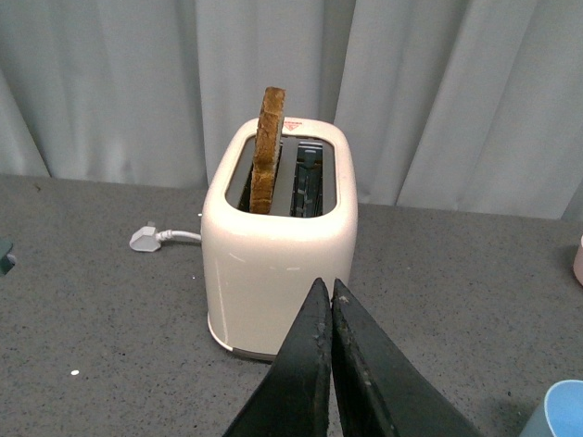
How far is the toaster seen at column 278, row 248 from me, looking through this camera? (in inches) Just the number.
10.6
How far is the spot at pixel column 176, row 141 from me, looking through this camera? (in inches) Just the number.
22.0
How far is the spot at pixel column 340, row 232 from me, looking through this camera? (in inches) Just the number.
10.8
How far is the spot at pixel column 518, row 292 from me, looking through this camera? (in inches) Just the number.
18.2
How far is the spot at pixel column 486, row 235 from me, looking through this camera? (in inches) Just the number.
21.8
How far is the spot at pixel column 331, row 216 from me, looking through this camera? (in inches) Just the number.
11.0
